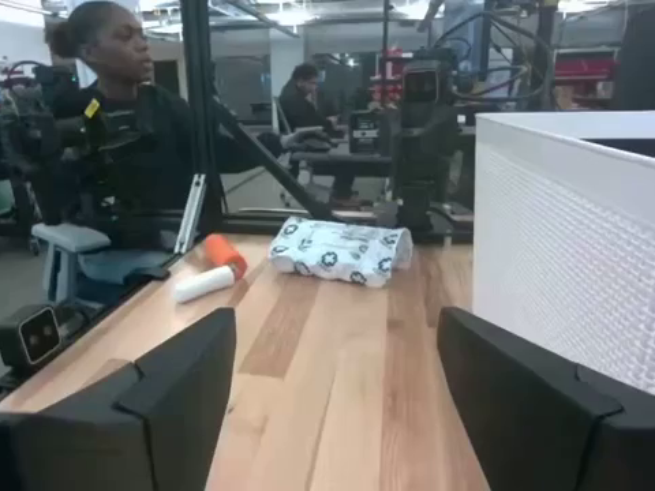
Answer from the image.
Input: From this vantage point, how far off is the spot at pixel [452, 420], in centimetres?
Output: 35 centimetres
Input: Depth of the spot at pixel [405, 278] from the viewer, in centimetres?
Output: 61 centimetres
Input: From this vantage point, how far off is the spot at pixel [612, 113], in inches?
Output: 18 inches
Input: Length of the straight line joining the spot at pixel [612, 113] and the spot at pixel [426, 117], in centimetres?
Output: 20 centimetres
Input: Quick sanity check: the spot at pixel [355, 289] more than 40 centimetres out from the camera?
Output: yes
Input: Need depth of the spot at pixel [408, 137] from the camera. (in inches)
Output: 23 inches
